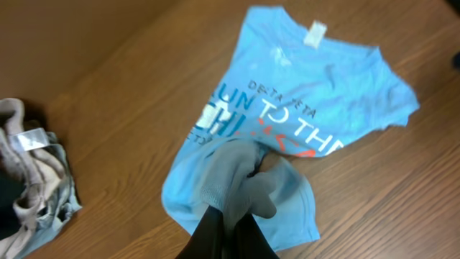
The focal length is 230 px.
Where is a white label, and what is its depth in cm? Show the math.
Position in the image: (315, 34)
Edge pixels: (309, 45), (321, 22)
Size in the image = √((321 - 309)² + (45 - 22)²) = 26 px
True size ≈ 4.8 cm
Depth = focal length × true size / size in the image = 230 × 4.8 / 26 = 42.5 cm
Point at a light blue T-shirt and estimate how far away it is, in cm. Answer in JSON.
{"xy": [302, 97], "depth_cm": 42.8}
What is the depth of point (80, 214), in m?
0.492
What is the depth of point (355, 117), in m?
0.395
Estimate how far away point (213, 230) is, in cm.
6.9
